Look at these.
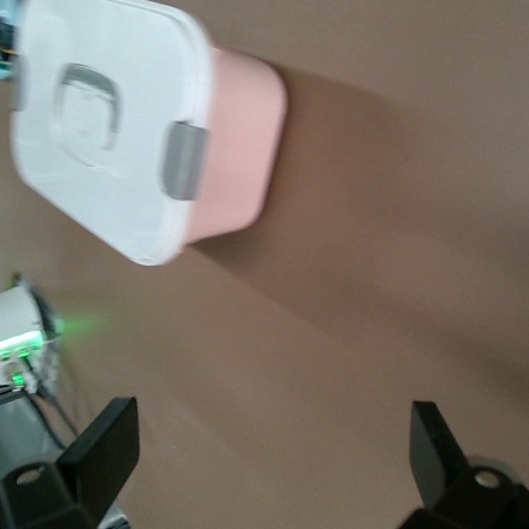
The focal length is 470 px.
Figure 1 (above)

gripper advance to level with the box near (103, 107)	12.4 inches
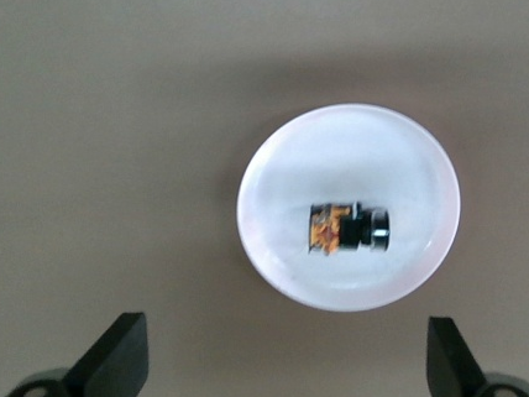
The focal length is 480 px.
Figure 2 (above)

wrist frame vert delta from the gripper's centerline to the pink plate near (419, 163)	0.9 inches up
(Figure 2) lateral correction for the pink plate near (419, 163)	right
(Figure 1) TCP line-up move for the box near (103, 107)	7.5 inches to the left, then 6.2 inches up
